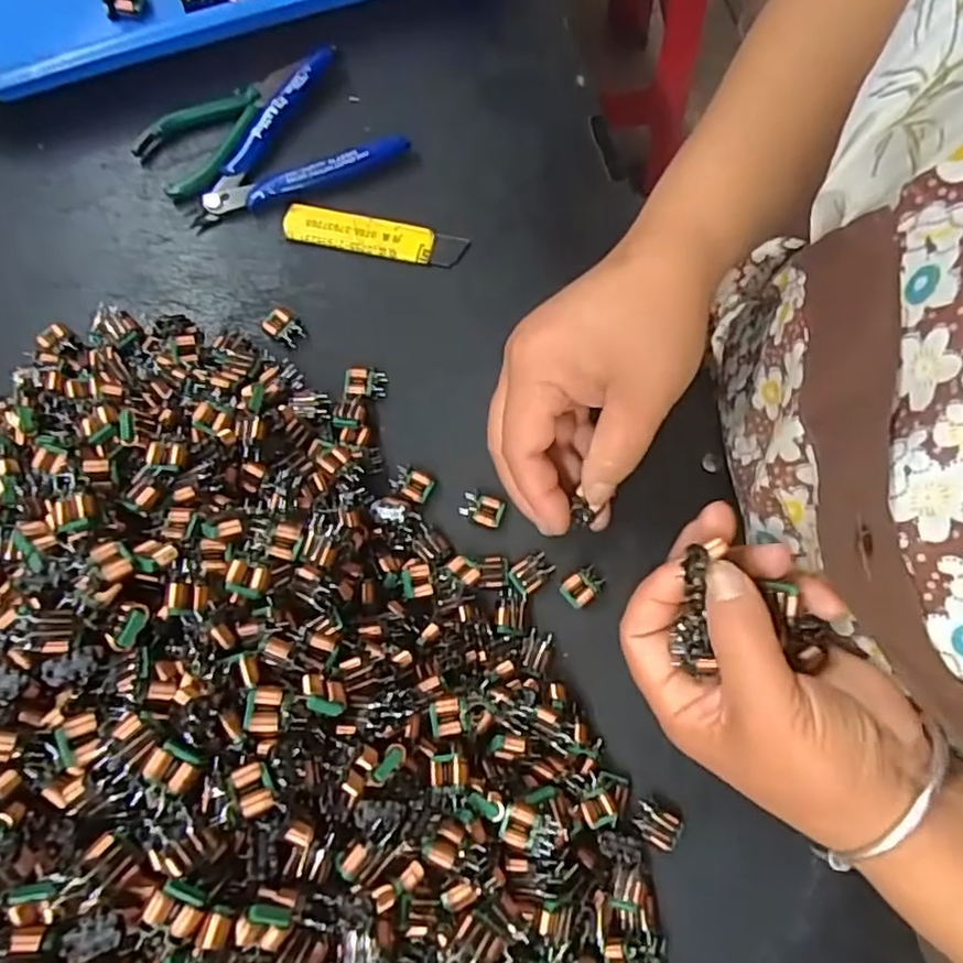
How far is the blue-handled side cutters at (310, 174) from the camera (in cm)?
37.6
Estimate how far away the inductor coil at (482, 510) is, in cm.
32.6
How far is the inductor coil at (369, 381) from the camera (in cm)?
34.5
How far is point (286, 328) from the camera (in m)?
0.35
